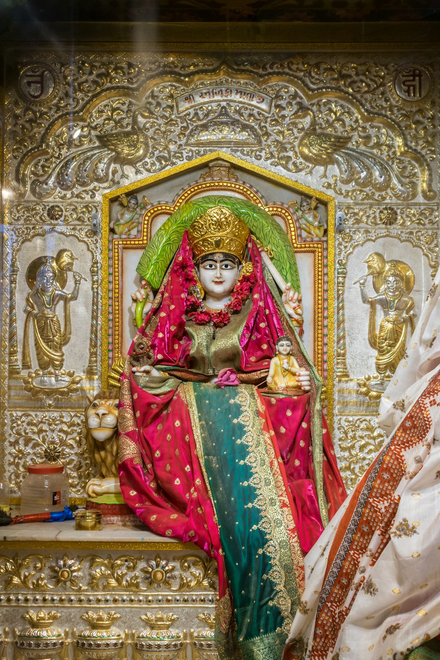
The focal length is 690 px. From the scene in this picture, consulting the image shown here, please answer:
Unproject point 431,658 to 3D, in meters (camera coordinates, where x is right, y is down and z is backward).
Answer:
(0.73, 1.13, -2.39)

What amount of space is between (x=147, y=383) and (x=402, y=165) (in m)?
2.67

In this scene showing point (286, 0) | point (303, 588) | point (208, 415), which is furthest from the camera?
point (286, 0)

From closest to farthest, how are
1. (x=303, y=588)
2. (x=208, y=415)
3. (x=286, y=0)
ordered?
(x=303, y=588) → (x=208, y=415) → (x=286, y=0)

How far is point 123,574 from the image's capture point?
3.85 meters

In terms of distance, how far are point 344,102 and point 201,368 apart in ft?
7.93

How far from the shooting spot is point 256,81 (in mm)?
5473

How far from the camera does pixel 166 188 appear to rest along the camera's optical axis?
5500mm

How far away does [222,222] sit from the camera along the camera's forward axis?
15.9 feet

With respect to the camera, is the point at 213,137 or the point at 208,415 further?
the point at 213,137

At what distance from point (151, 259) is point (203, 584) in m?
2.29

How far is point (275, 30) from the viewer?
17.7ft

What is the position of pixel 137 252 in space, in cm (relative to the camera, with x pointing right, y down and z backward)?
(-65, -61, -541)

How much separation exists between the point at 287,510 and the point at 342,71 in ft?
11.5

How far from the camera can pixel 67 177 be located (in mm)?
5434

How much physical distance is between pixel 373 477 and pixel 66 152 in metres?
3.78

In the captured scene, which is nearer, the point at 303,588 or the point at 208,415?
the point at 303,588

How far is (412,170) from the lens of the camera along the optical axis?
5449 millimetres

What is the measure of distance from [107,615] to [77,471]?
1565mm

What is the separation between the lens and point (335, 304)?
17.6 ft

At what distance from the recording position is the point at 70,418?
17.3 ft

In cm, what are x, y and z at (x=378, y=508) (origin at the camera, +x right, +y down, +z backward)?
(63, 71, -275)
